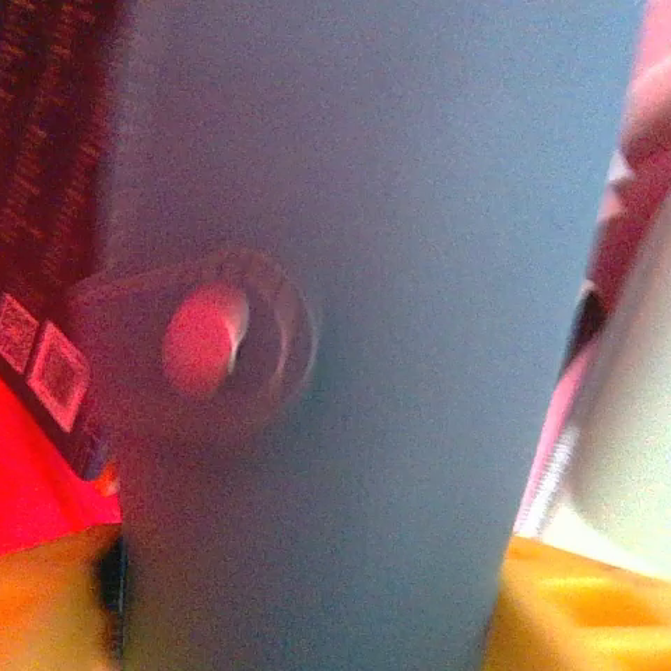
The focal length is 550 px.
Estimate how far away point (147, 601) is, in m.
0.07
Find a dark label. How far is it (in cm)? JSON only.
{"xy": [27, 224], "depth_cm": 20.8}
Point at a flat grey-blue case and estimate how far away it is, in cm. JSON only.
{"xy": [397, 211], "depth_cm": 5.6}
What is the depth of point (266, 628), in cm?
6.8
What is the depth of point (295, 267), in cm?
5.9
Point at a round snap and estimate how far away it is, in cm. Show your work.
Location: (206, 344)
Edges: (185, 393), (222, 281)
Size in the image = sqrt((222 - 185)^2 + (393 - 281)^2) = 118 px
Physical size ≈ 1.4 cm
Depth = focal length * physical size / size in the image = 550 * 1.4 / 118 = 6.5 cm
